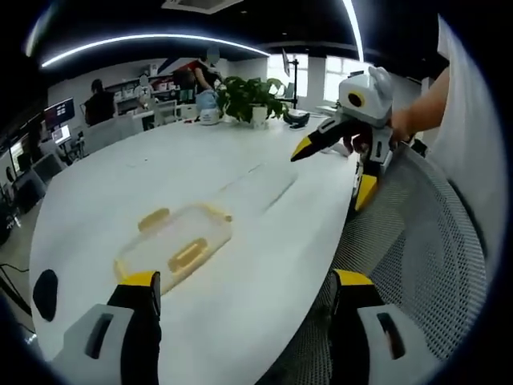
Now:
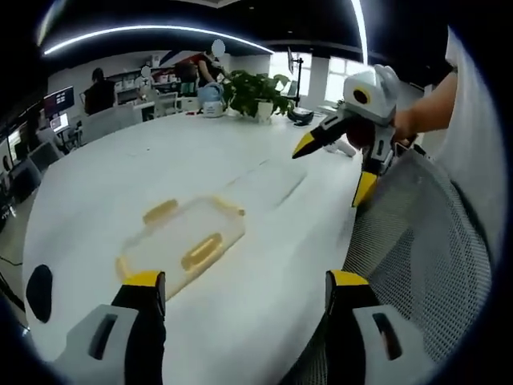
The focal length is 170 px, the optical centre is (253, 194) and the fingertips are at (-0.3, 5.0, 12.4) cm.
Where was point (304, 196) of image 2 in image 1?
[295, 199]
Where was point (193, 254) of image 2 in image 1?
[179, 257]
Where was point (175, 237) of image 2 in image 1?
[167, 242]
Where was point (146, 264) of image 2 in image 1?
[141, 266]
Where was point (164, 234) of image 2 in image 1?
[158, 239]
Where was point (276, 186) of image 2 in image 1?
[266, 190]
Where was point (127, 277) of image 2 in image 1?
[123, 277]
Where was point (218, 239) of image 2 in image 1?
[203, 244]
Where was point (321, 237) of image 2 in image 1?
[313, 239]
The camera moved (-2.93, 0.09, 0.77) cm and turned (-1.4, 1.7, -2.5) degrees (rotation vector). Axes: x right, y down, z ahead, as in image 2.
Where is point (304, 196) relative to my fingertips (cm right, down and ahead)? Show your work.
Match in image 1: (295, 199)
Lens distortion: too large to triangulate
Depth: about 32.4 cm
Right of the camera: about 10.2 cm
Down from the camera: about 0.4 cm
From the fingertips = (right, down, depth) - fingertips = (10.2, 0.4, 32.4) - (-0.3, 5.0, 12.4) = (10.5, -4.6, 20.0) cm
Between the fingers? no
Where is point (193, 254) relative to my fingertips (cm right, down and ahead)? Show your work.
Match in image 1: (179, 257)
Lens distortion: too large to triangulate
Depth: about 16.6 cm
Right of the camera: about -6.4 cm
Down from the camera: about 6.5 cm
From the fingertips = (right, down, depth) - fingertips = (-6.4, 6.5, 16.6) - (-0.3, 5.0, 12.4) = (-6.1, 1.5, 4.2) cm
Between the fingers? no
